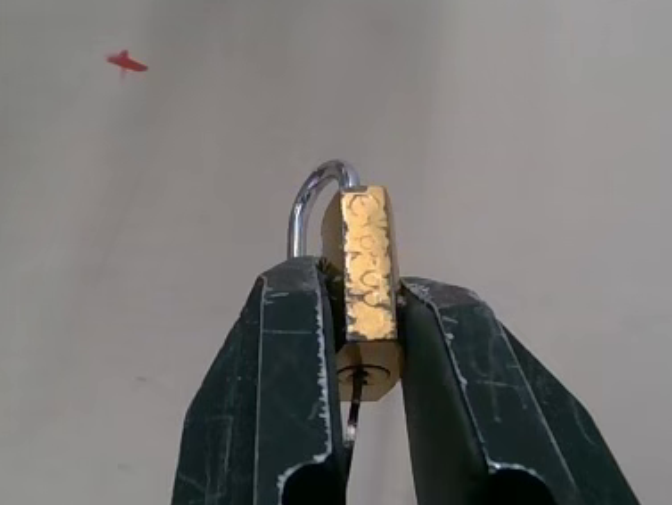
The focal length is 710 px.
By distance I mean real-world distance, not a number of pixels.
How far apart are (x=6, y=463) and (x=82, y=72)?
0.403ft

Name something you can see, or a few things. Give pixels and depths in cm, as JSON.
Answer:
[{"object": "padlock", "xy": [364, 284], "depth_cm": 9.4}]

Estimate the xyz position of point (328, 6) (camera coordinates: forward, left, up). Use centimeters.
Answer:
(23.7, 0.2, 8.4)

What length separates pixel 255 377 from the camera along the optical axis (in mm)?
69

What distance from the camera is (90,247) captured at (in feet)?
0.621

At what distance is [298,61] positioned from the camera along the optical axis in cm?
22.4

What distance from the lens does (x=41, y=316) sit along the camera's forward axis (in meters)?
0.179

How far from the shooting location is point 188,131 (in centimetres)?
20.9

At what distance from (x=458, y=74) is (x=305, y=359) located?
17.2 cm

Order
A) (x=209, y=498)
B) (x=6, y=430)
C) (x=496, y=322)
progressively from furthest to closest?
(x=6, y=430) → (x=496, y=322) → (x=209, y=498)

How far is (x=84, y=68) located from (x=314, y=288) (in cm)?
16.9

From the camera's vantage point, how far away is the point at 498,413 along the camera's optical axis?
6.8cm

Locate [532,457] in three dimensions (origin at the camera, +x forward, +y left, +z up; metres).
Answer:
(0.064, -0.018, -0.019)

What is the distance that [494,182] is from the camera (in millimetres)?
202

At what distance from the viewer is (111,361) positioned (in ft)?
0.568

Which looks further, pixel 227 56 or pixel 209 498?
pixel 227 56

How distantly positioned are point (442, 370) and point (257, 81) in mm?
164

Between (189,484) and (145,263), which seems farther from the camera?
(145,263)
